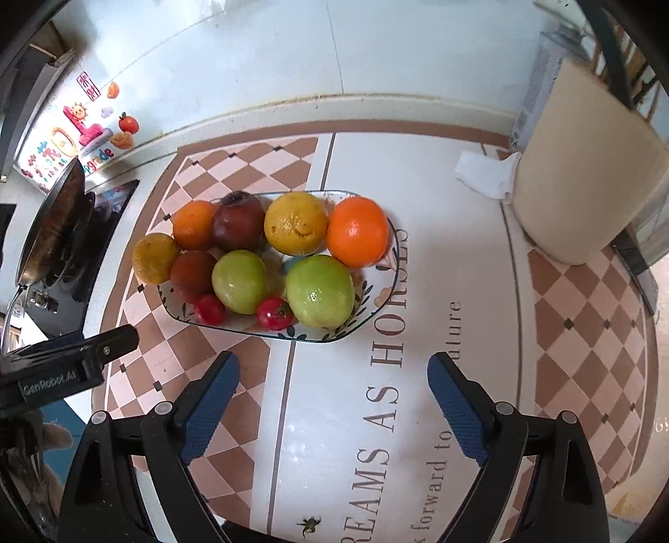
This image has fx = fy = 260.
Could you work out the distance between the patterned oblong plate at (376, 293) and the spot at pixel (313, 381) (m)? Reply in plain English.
I'd say 0.099 m.
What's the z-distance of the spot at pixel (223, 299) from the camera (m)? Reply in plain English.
Its depth is about 0.217 m.
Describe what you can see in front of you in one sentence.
A patterned oblong plate piled with oranges, green fruit, dark red fruit and other round fruit sits on a table with a brown checked design, with a beige container and a white tissue on the right and a pan on a stove at the left.
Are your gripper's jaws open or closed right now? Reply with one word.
Open
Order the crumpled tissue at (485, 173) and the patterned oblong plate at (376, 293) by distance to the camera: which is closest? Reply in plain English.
The patterned oblong plate sits closer.
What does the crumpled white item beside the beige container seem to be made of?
It seems to be made of soft paper, like a tissue.
